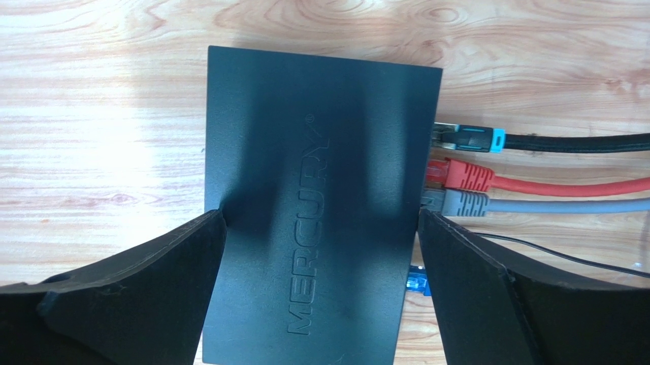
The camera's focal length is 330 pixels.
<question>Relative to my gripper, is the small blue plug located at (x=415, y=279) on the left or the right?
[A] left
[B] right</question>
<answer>B</answer>
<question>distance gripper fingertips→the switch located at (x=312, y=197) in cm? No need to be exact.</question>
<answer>1 cm.</answer>
